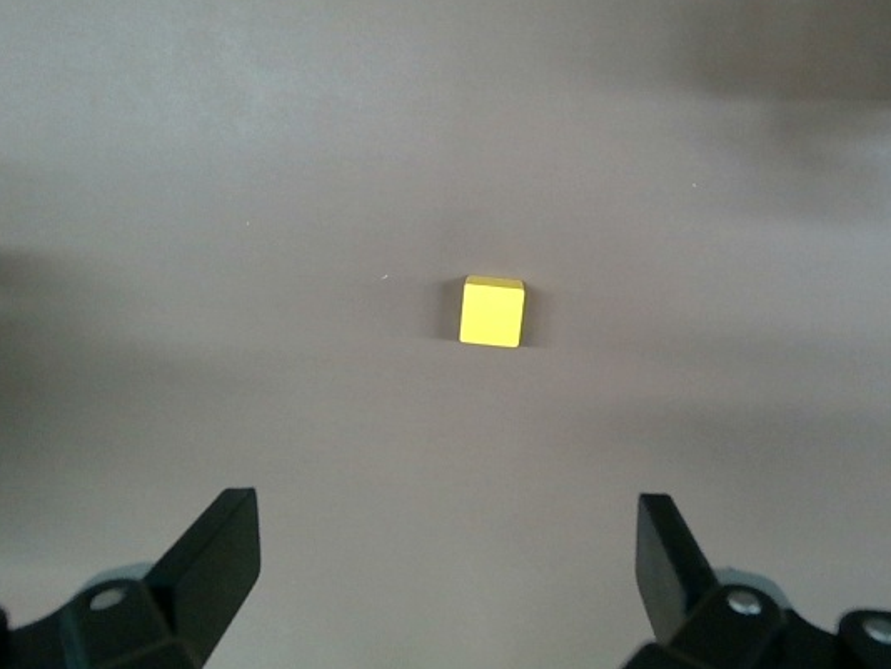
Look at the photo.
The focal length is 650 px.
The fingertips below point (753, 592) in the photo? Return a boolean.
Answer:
False
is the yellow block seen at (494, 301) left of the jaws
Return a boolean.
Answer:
False
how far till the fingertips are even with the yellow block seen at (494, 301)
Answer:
Approximately 0.373 m
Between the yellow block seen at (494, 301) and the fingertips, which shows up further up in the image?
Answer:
The yellow block seen at (494, 301)
